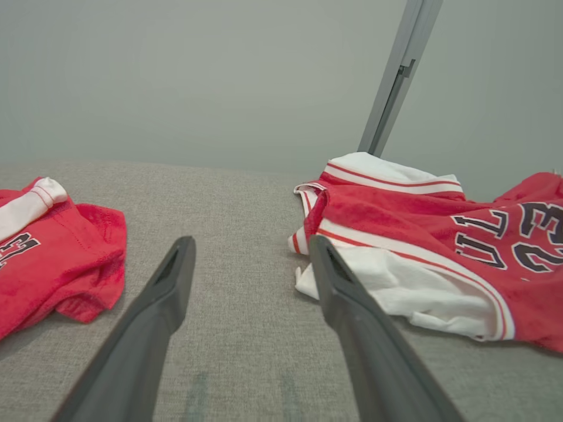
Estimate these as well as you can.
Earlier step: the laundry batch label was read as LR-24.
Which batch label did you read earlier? LR-24
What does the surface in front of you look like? It is a flat, grey surface with a fabric-like texture.
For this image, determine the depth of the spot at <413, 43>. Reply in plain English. The depth of the spot at <413, 43> is 55.8 cm.
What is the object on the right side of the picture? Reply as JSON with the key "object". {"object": "red and white jersey"}
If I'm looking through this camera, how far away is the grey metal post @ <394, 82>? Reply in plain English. From the viewpoint of this photo, the grey metal post @ <394, 82> is 59.7 cm away.
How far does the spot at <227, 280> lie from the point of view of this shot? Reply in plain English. The spot at <227, 280> has a depth from the camera of 20.8 cm.
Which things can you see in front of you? I can see two red and white pieces of clothing, a grey surface, a pale wall or panel, a grey metal post and my two gripper fingers.
